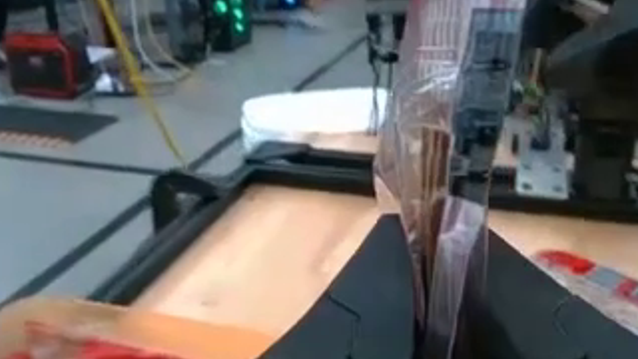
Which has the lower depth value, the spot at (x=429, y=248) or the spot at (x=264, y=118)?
the spot at (x=429, y=248)
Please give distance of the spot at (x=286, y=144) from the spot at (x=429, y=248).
689mm
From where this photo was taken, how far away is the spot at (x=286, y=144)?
771mm
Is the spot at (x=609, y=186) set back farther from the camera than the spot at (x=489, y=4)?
yes
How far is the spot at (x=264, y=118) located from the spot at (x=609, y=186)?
1100mm
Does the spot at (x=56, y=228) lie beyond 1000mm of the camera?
yes
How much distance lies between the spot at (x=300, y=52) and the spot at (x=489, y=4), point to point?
4937mm
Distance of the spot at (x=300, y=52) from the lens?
4920mm
